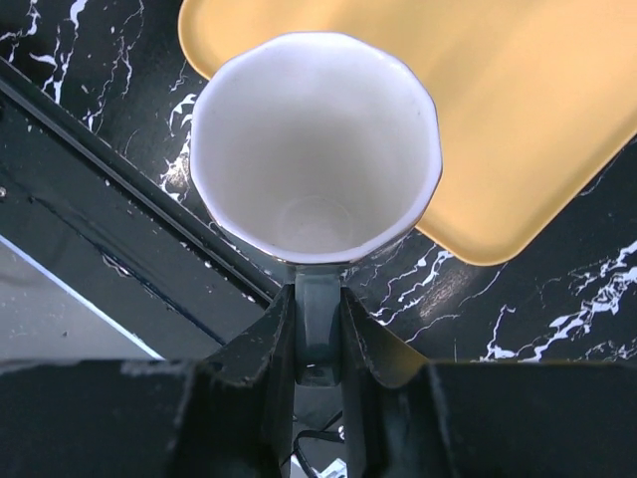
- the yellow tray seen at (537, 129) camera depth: 27.5 cm
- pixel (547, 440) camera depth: 3.0 cm
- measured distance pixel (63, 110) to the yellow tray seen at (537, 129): 37.8 cm
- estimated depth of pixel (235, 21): 28.1 cm
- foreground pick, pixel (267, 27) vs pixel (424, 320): pixel (267, 27)
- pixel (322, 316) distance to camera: 12.5 cm
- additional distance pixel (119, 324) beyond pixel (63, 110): 6.1 cm
